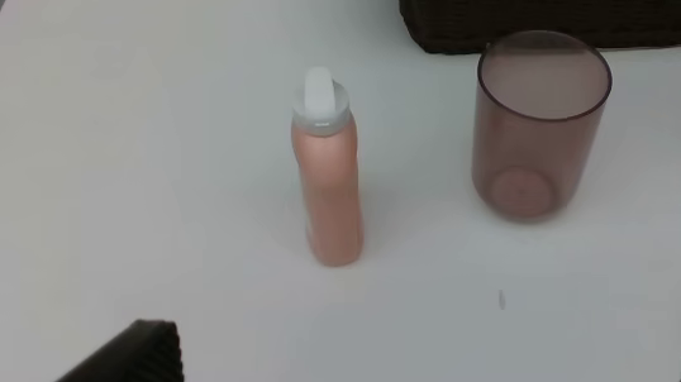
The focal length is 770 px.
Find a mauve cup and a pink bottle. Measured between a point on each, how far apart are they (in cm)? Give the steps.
Mauve cup: pixel (544, 84), depth: about 43.9 cm
Pink bottle: pixel (324, 129), depth: about 37.1 cm
Difference across the image: about 12.2 cm
Depth difference = 43.9 - 37.1 = 6.8 cm
Straight-line distance = sqrt(difference across the image^2 + depth difference^2) = sqrt(12.2^2 + 6.8^2) = 14.0 cm
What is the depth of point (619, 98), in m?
0.528
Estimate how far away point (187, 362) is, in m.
0.401
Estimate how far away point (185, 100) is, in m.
0.527
